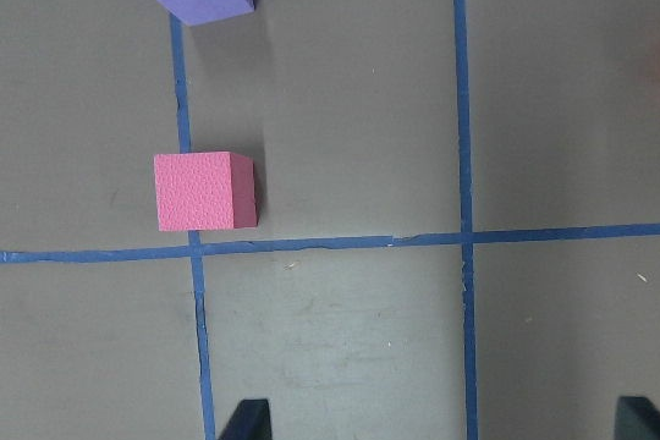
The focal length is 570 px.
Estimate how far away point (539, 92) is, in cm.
47.3
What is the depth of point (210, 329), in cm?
51.6
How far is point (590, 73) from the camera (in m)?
0.468
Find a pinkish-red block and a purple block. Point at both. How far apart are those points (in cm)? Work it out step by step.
Pinkish-red block: at (204, 191), depth ≈ 44.4 cm
Purple block: at (199, 1), depth ≈ 44.2 cm
Difference in the image plane ≈ 14.7 cm
Depth difference = 44.4 − 44.2 = 0.2 cm
Total distance = √(difference in the image plane² + depth difference²) = √(14.7² + 0.2²) = 14.7 cm
